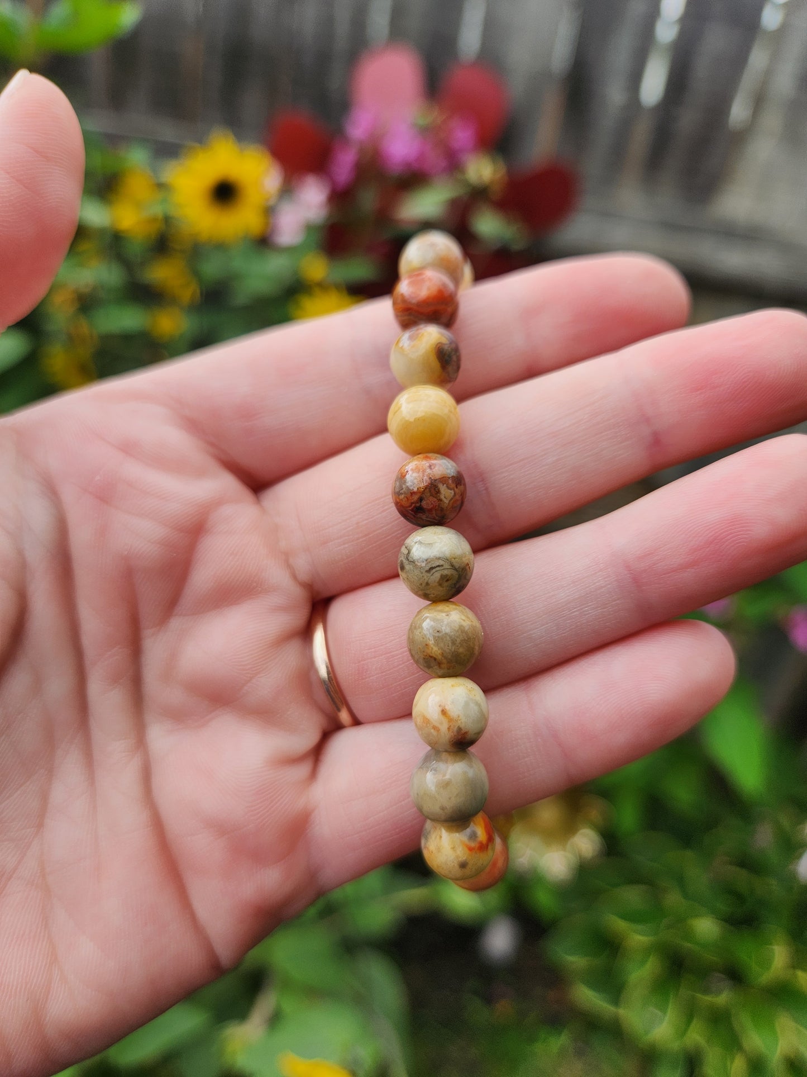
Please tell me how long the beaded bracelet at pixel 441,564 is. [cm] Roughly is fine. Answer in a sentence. The physical length of the beaded bracelet at pixel 441,564 comes to roughly 7 cm.
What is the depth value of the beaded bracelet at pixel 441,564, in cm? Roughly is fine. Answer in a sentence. The beaded bracelet at pixel 441,564 lies at roughly 12 cm from the camera.
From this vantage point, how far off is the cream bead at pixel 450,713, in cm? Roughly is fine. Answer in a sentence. The scene depth at the cream bead at pixel 450,713 is 11 cm.
